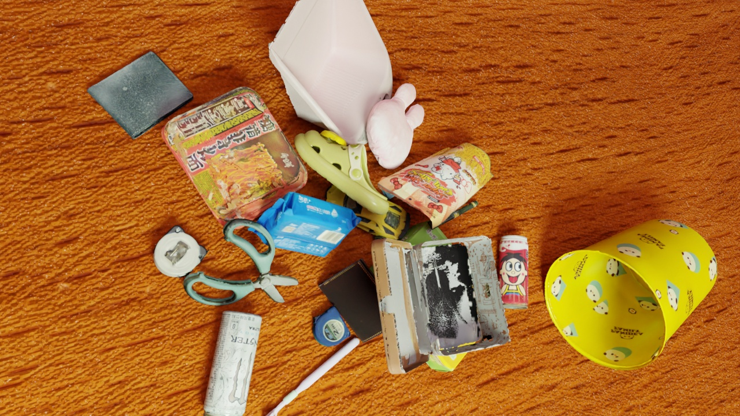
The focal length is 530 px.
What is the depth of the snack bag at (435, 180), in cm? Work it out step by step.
Edge pixels: (394, 196), (485, 153)
Real size: about 17.8 cm
Size in pixels = sqrt((485 - 394)^2 + (196 - 153)^2) = 101 px
Distance from the camera = focal length * real size / size in pixels = 530 * 17.8 / 101 = 93.4 cm
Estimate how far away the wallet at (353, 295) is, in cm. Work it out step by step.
Edge pixels: (335, 274), (380, 334)
Real size: about 12.0 cm
Size in pixels = sqrt((380 - 335)^2 + (334 - 274)^2) = 75 px
Distance from the camera = focal length * real size / size in pixels = 530 * 12.0 / 75 = 84.8 cm
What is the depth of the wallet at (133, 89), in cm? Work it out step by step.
Edge pixels: (110, 115), (172, 72)
Real size: about 11.6 cm
Size in pixels = sqrt((172 - 110)^2 + (115 - 72)^2) = 75 px
Distance from the camera = focal length * real size / size in pixels = 530 * 11.6 / 75 = 82.0 cm
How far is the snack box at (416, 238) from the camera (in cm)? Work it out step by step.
Edge pixels: (421, 222), (451, 371)
Real size: about 26.0 cm
Size in pixels = sqrt((451 - 421)^2 + (371 - 222)^2) = 152 px
Distance from the camera = focal length * real size / size in pixels = 530 * 26.0 / 152 = 90.7 cm
